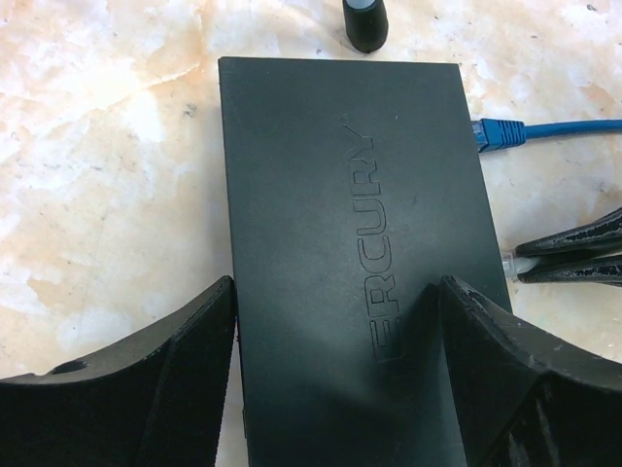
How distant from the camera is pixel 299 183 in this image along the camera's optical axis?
0.492 feet

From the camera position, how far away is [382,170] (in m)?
0.156

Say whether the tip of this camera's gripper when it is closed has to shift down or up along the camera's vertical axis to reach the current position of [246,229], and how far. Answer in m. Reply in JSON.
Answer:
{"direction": "up", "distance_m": 0.021}

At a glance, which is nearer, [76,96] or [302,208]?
[302,208]

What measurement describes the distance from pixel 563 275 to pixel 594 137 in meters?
0.091

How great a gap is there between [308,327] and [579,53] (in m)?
0.207

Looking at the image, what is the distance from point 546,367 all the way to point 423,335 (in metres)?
0.074

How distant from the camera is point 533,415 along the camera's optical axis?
73 mm

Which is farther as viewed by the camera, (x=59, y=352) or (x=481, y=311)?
(x=59, y=352)

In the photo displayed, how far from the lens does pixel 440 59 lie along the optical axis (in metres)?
0.205

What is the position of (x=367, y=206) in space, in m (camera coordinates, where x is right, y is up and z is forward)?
(0.021, 0.010, 0.152)

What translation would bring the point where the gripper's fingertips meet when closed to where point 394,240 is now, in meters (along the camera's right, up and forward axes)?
(0.018, 0.017, 0.001)

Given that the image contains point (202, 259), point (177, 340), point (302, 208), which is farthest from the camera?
point (202, 259)

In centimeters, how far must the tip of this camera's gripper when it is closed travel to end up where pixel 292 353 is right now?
3.0

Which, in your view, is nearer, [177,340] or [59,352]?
[177,340]

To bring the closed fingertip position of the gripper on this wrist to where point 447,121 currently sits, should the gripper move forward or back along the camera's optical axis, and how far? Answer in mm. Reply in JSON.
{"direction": "forward", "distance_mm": 19}

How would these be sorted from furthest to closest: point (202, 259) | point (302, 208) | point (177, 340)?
1. point (202, 259)
2. point (302, 208)
3. point (177, 340)

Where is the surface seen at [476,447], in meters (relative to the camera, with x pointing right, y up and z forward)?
(0.042, -0.055, 0.103)

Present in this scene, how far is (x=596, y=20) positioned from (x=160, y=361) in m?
0.272

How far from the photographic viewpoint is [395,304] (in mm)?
143

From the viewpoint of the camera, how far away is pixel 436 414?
5.40 inches

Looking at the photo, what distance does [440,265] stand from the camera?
15.0cm

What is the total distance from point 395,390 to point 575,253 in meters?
0.089

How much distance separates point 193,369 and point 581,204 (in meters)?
0.188

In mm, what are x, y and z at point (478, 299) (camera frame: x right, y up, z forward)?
(48, -19, 117)

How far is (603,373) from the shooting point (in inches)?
2.49

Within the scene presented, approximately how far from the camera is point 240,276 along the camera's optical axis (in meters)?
0.138
